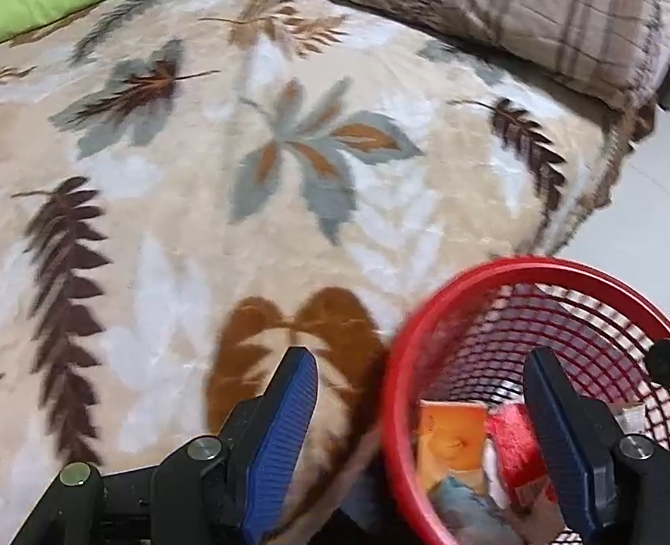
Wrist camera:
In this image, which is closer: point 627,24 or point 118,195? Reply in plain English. Of point 627,24 and point 118,195, the shallower in depth is point 118,195.
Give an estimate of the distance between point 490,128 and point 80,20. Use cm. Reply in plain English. The distance from point 490,128 to point 80,20 is 48.7 cm.
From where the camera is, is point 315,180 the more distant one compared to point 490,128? No
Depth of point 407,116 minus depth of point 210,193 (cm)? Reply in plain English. Along the optical axis, point 407,116 lies beyond point 210,193 by 7.2 cm.
